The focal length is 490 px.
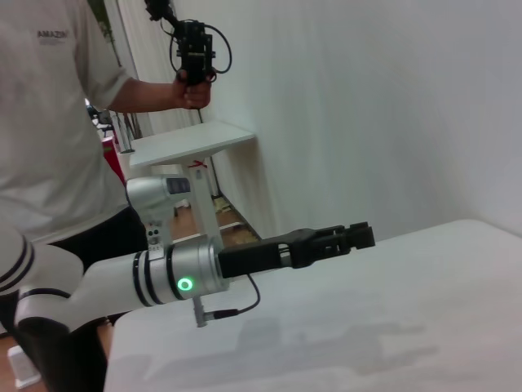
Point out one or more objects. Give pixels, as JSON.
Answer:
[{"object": "person", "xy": [57, 122]}]

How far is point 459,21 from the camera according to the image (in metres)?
0.737

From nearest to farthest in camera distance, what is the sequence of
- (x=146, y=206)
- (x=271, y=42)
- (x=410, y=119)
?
(x=146, y=206)
(x=410, y=119)
(x=271, y=42)

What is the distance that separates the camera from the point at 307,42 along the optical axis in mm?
1271

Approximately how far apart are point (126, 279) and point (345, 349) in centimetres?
25.2

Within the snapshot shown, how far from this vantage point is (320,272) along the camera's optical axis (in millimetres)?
738

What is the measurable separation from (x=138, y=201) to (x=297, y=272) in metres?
0.351

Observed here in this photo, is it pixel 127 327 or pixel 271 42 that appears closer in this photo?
pixel 127 327

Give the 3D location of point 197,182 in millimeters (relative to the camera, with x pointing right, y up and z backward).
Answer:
(-302, 64, -2143)

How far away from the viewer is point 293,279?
2.402 feet

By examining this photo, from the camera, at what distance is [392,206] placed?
1.071 m

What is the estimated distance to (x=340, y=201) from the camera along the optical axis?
1344mm

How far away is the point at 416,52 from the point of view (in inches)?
33.59

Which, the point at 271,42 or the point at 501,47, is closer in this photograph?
the point at 501,47

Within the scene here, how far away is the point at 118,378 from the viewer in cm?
57.7

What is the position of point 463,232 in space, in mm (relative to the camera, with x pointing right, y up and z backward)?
(310, -55, -784)

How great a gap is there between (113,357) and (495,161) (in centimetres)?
60.1

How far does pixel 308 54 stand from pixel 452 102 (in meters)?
0.566
